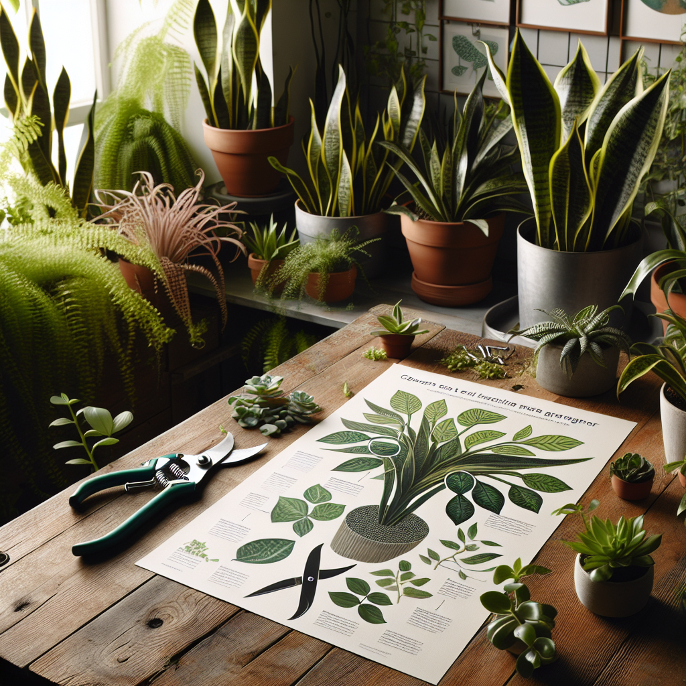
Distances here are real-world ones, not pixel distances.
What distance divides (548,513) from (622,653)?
231 mm

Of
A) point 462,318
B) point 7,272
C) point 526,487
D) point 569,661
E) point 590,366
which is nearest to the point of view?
point 569,661

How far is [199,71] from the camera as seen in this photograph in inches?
90.7

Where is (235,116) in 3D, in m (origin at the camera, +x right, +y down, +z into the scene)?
(-0.31, -0.66, 2.29)

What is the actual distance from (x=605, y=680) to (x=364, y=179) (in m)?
1.57

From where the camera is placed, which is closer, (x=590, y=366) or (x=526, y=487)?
(x=526, y=487)

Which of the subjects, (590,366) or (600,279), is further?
(600,279)

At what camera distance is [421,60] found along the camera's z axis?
2.33m

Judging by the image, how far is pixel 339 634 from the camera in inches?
32.9

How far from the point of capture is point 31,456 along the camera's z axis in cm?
178

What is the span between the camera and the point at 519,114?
1.59 meters

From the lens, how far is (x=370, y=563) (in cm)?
94

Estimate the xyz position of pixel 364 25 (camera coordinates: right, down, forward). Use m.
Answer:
(0.07, -0.98, 2.43)

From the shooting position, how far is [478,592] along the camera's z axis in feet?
2.91

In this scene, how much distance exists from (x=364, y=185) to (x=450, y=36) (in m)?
0.53

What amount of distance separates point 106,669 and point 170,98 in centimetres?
197

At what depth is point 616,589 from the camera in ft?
2.74

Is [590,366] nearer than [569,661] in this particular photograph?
No

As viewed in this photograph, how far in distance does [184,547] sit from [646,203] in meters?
1.60

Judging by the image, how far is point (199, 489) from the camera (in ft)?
3.55

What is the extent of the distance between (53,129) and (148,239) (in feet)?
1.70

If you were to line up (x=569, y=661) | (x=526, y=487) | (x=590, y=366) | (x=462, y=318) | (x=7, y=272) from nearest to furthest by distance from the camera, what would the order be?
1. (x=569, y=661)
2. (x=526, y=487)
3. (x=590, y=366)
4. (x=7, y=272)
5. (x=462, y=318)

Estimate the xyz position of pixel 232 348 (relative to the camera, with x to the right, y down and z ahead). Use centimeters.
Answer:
(-32, 1, 226)
